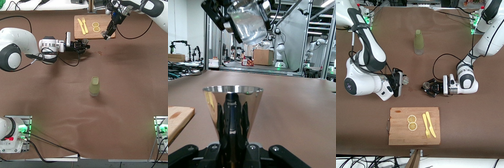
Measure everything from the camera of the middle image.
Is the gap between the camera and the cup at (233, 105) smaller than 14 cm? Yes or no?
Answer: Yes
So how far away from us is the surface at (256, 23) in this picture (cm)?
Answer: About 34.7 cm.
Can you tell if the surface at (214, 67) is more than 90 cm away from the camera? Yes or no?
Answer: Yes
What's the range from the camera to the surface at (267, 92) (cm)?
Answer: Roughly 66.1 cm.
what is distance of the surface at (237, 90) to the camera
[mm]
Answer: Around 158 mm.
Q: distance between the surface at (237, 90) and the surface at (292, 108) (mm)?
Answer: Looks like 361 mm.
